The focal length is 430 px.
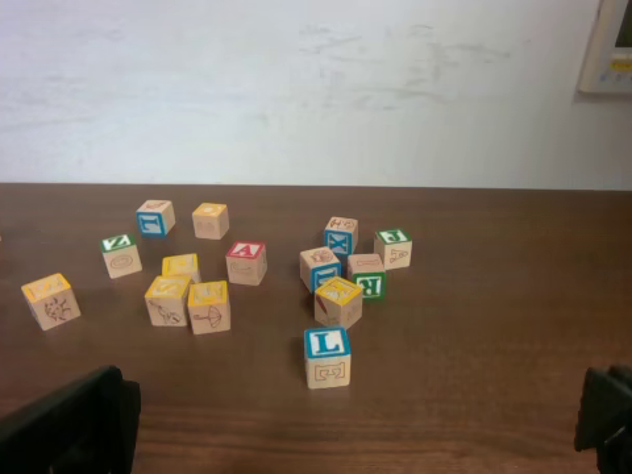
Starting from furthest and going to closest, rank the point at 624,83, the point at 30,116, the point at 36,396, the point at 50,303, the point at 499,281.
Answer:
the point at 30,116 → the point at 624,83 → the point at 499,281 → the point at 50,303 → the point at 36,396

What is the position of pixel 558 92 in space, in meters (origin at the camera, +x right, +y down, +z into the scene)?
(0.327, -0.194, 0.554)

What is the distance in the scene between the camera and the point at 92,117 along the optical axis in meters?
0.597

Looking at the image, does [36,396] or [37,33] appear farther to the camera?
[37,33]

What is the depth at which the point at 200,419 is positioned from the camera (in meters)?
0.289

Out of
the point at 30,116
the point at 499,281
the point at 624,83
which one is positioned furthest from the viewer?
the point at 30,116

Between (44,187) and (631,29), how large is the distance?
2.680 ft

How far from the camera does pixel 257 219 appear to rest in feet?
1.776

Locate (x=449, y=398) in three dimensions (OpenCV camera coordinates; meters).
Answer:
(0.095, 0.114, 0.298)

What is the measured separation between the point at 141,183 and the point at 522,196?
0.556 metres

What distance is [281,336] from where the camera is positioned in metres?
0.357

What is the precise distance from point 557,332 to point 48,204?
0.620 m

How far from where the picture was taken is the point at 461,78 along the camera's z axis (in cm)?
55.1

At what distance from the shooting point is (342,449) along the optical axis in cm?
26.6

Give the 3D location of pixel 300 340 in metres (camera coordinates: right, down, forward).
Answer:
(-0.012, 0.085, 0.352)

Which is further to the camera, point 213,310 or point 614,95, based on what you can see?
point 614,95

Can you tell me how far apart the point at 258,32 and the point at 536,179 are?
0.442 metres

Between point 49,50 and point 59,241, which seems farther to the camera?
point 49,50

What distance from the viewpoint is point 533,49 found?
1.738 feet

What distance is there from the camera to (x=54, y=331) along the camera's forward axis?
36.6 cm

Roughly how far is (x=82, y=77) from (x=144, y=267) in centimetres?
30.1

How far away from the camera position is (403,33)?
1.736ft

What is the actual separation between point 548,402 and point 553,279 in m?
0.166
